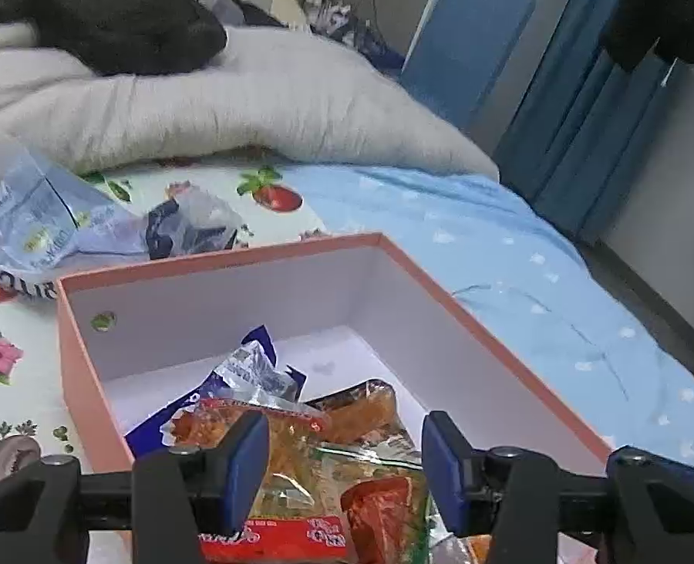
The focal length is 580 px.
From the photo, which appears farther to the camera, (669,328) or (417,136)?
(669,328)

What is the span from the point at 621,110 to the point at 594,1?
1.580 ft

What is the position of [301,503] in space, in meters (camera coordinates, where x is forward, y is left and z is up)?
(0.368, 0.030, -0.148)

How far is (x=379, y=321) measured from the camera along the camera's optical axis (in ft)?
1.889

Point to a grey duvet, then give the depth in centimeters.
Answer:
(100, 106), 67.8 centimeters

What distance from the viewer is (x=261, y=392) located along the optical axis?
1.484 ft

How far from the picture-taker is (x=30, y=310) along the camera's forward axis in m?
0.481

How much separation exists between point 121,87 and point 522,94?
2.057 meters

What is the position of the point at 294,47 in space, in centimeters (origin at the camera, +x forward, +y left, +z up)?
(112.1, 10.7, 48.2)

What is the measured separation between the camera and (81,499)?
86 mm

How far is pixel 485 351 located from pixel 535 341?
0.845 ft

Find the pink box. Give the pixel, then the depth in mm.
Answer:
(224, 268), 465 mm

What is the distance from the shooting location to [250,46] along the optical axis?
1.045m

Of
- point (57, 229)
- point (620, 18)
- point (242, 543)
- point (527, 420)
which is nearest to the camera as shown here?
point (242, 543)

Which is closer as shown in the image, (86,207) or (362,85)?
(86,207)

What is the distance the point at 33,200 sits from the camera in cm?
54.2

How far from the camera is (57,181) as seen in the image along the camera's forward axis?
1.819ft

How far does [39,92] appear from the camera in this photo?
634 millimetres

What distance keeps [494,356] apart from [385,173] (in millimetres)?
510
